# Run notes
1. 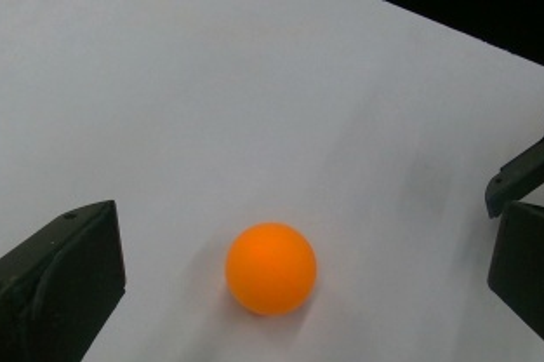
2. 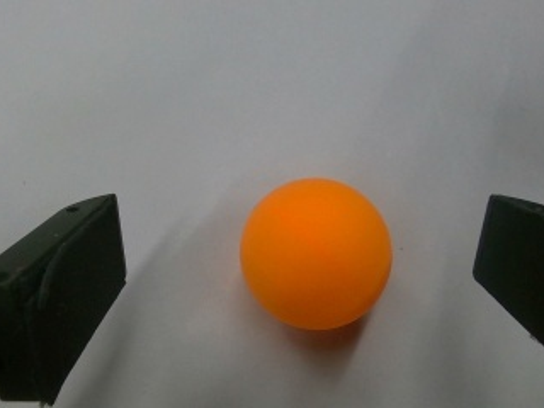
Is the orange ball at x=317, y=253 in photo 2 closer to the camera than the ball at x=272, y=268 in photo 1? yep
